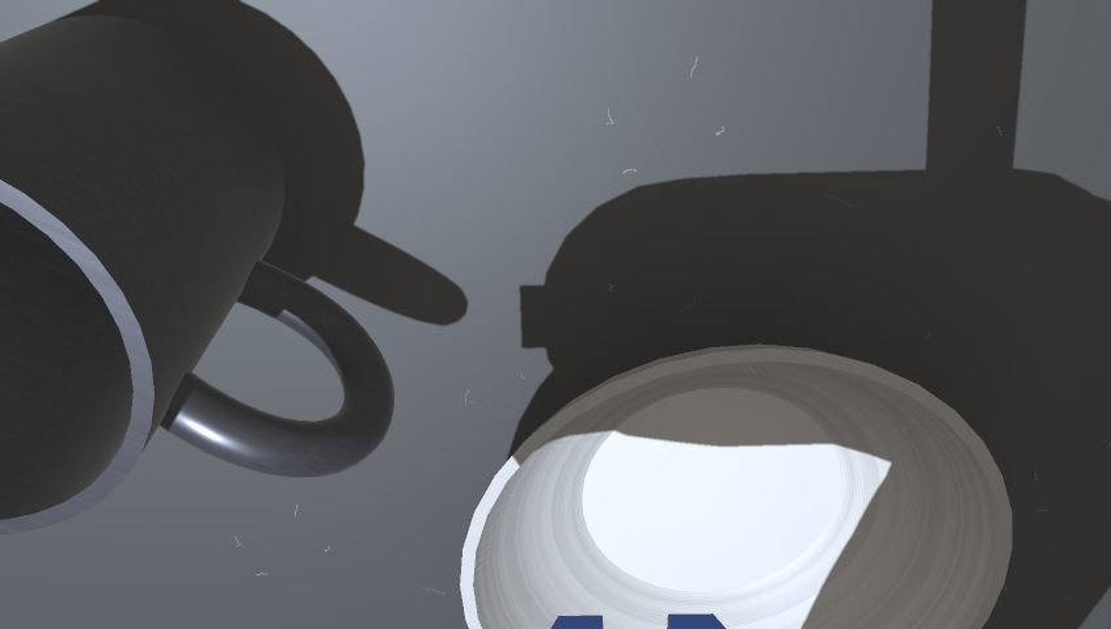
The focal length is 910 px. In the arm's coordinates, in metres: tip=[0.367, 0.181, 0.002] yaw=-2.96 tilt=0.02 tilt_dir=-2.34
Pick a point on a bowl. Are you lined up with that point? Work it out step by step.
Bowl: pixel (744, 502)
Spot straight below the gripper: (604, 392)
Gap right in the picture ≈ 0.039 m
Gap up in the picture ≈ -0.057 m
Picture right, in the arm's axes = (cos(yaw), sin(yaw)) = (cos(-2.96), sin(-2.96)) = (-0.984, -0.181)
Picture up, in the arm's axes = (-sin(yaw), cos(yaw)) = (0.181, -0.984)
Move = gap right × picture right + gap up × picture up = 0.039 × (-0.984, -0.181) + (-0.057) × (0.181, -0.984) = (-0.049, 0.049) m
Goal = tip + move = (0.367, 0.181) + (-0.049, 0.049) = (0.318, 0.230) m
Distance to move = √((-0.049)² + 0.049²) = 0.069 m
Lined up (within 0.02 m)? 0.069 ≥ 0.02, so no
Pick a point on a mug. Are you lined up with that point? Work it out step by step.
Mug: pixel (164, 261)
Spot straight below the gripper: (604, 392)
Gap right in the picture ≈ -0.069 m
Gap up in the picture ≈ 0.045 m
Picture right, in the arm's axes = (cos(yaw), sin(yaw)) = (cos(-2.96), sin(-2.96)) = (-0.984, -0.181)
Picture up, in the arm's axes = (-sin(yaw), cos(yaw)) = (0.181, -0.984)
Move = gap right × picture right + gap up × picture up = -0.069 × (-0.984, -0.181) + 0.045 × (0.181, -0.984) = (0.076, -0.032) m
Goal = tip + move = (0.367, 0.181) + (0.076, -0.032) = (0.443, 0.149) m
Distance to move = √(0.076² + (-0.032)²) = 0.082 m
Lined up (within 0.02 m)? 0.082 ≥ 0.02, so no
